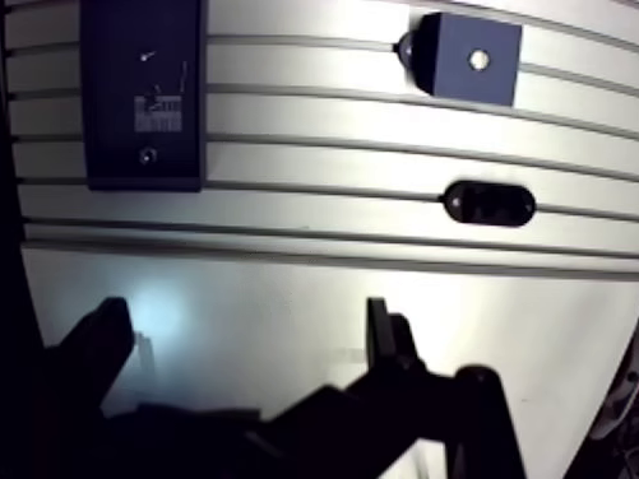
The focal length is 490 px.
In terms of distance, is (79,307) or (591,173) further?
(79,307)

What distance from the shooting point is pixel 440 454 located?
643 millimetres

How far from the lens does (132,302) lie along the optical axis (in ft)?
1.768

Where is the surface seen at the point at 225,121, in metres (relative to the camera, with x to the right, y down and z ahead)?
(-0.094, -0.117, 0.471)

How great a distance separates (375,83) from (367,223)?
0.481ft

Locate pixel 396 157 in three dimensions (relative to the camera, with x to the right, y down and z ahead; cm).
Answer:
(7.7, -8.3, 48.4)

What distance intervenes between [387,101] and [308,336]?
27.5 centimetres

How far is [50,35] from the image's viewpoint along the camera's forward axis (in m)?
0.427

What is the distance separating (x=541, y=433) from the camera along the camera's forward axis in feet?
2.066

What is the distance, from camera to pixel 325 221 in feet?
1.678

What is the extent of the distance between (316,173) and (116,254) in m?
0.239

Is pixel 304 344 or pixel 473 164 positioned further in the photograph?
pixel 304 344

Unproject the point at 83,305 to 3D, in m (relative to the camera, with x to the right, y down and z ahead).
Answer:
(-0.287, 0.078, 0.541)

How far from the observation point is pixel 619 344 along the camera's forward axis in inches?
22.19

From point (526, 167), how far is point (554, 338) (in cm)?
22.9

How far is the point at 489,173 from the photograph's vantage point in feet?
1.604

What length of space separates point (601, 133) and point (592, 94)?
0.047 meters

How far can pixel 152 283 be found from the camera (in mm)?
529

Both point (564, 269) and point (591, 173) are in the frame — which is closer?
point (591, 173)

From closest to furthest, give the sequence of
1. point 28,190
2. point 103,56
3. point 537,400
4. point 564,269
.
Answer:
point 103,56 < point 28,190 < point 564,269 < point 537,400

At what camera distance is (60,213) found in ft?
1.668

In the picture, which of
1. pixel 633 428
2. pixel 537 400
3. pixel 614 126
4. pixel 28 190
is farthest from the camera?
pixel 633 428

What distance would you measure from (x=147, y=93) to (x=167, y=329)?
0.271 m
